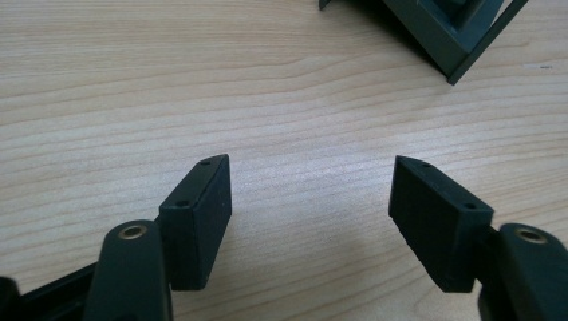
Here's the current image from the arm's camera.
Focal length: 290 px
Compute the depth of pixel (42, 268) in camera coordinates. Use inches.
The depth is 4 in.
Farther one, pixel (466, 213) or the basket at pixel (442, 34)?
I'd go with the basket at pixel (442, 34).
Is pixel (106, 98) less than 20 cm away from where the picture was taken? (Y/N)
Y
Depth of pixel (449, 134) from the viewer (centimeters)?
About 15 cm from the camera.
